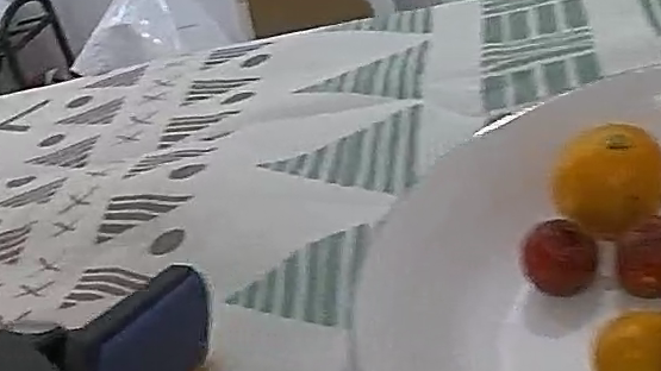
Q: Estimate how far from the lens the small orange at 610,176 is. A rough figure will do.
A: 0.28 meters.
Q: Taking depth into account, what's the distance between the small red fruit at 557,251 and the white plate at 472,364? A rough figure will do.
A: 0.04 meters.
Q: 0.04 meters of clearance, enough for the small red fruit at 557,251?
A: Yes.
